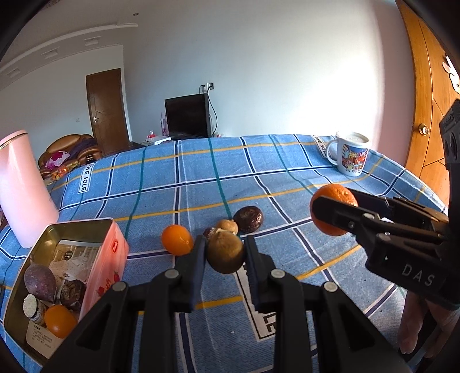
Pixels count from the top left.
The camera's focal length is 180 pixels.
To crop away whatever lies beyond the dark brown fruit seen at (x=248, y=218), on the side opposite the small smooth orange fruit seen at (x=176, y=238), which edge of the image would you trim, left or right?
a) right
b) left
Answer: a
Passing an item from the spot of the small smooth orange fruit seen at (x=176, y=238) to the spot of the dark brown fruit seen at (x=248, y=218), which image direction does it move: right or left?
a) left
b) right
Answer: b
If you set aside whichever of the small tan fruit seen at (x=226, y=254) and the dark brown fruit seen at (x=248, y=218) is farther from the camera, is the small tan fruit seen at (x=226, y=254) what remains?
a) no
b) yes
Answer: b
